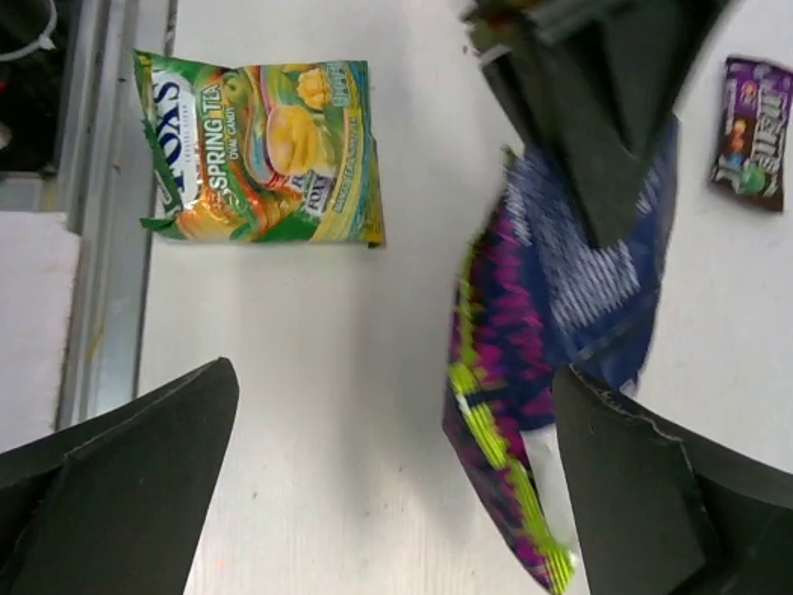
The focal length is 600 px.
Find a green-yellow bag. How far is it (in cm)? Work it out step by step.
Location: (259, 152)
Opposite edges: (148, 145), (377, 154)
Span in the image = sqrt((377 - 148)**2 + (154 - 145)**2) = 229 px
True span ~ 14.0 cm
Depth = focal length * true span / span in the image = 600 * 14.0 / 229 = 36.7 cm
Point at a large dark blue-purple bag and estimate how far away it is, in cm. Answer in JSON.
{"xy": [578, 318], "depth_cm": 21.8}
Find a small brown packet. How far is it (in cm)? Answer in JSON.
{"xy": [755, 132], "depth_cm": 44.8}
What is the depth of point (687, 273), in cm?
42.4
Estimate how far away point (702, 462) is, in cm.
8.6
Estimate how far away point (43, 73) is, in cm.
38.2
